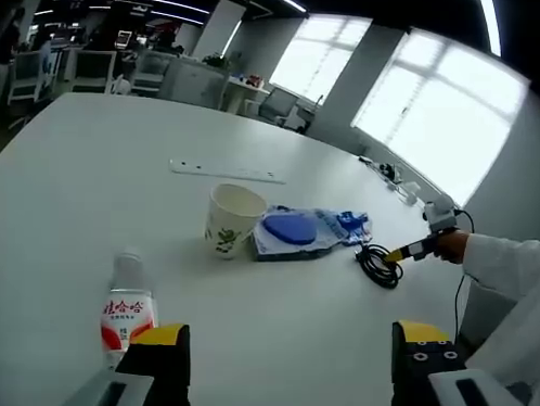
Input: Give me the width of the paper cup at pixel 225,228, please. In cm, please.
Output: 5.9 cm
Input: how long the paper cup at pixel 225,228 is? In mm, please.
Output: 89 mm
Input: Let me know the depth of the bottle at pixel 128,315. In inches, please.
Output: 5.0 in
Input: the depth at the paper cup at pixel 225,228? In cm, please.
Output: 25.9 cm
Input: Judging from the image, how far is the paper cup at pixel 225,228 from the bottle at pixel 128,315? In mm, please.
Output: 152 mm
